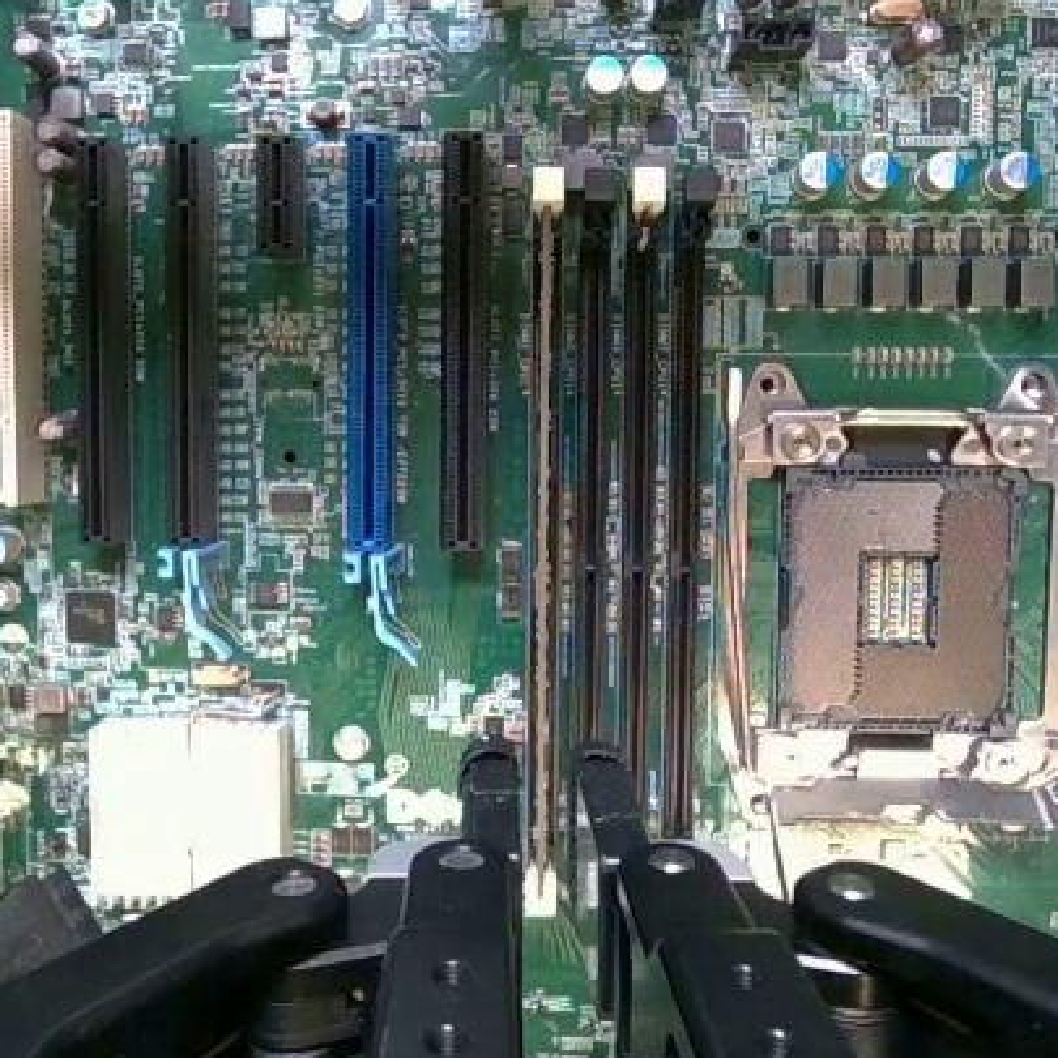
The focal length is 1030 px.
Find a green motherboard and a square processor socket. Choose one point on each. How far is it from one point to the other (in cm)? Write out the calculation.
Green motherboard: at (246, 633), depth: about 23.8 cm
Square processor socket: at (897, 557), depth: about 22.5 cm
Offset across the image: about 14.6 cm
Depth offset = 23.8 - 22.5 = 1.3 cm
Total distance = sqrt(offset across the image^2 + depth offset^2) = sqrt(14.6^2 + 1.3^2) = 14.7 cm
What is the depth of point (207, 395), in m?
0.23
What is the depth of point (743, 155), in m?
0.22
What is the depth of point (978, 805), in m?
0.22
